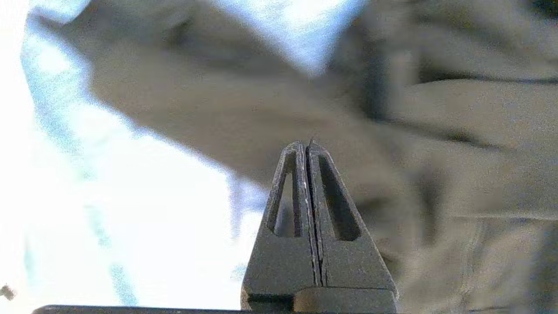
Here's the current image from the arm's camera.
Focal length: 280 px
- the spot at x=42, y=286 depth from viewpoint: 27.1 centimetres
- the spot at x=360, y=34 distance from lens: 26.5 centimetres
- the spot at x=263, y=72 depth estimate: 24.2 centimetres
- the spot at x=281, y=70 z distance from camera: 24.8 centimetres
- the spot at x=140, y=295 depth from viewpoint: 28.3 centimetres
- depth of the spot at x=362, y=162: 26.4 centimetres
